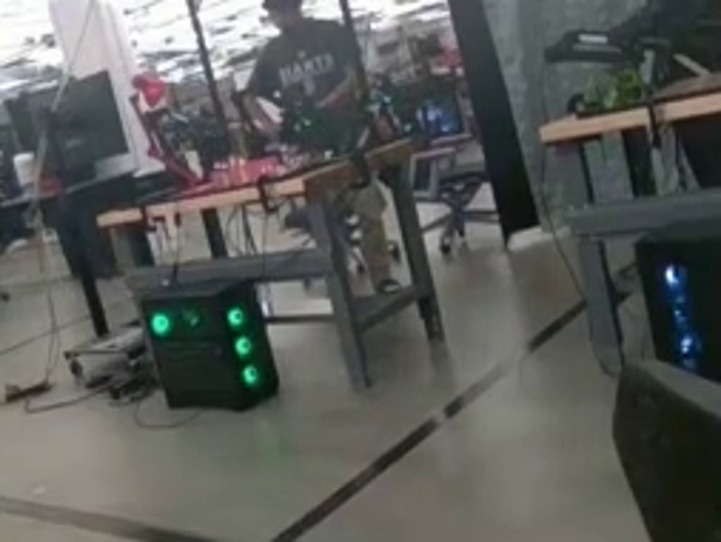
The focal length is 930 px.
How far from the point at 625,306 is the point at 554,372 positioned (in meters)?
0.337

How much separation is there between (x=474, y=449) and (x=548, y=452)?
8.25 inches

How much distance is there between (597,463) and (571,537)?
0.385 metres

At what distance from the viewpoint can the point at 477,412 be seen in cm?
305.3

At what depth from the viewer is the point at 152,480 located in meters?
2.997

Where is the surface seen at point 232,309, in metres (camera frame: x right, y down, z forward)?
(-0.493, 0.145, 3.471)

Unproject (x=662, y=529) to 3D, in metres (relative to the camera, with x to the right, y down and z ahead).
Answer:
(0.032, 0.028, 0.105)

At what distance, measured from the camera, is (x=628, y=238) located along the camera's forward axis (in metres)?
2.999

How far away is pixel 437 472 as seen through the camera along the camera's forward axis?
2.693 meters

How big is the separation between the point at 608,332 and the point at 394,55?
1.915m

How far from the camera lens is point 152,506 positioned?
9.161 ft

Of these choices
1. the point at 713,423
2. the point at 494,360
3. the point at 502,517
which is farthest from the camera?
the point at 494,360

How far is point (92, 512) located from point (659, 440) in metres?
2.987

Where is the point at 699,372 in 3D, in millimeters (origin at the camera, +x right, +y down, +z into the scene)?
(938, 285, 2804)

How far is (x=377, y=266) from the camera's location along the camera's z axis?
152.94 inches

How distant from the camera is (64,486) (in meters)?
3.085

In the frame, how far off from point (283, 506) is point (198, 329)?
107.6 cm

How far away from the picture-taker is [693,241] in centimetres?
270.8

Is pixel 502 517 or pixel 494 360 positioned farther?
pixel 494 360

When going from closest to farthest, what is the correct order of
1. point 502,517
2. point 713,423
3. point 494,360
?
point 713,423 < point 502,517 < point 494,360

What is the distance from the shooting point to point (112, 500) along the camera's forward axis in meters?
2.904
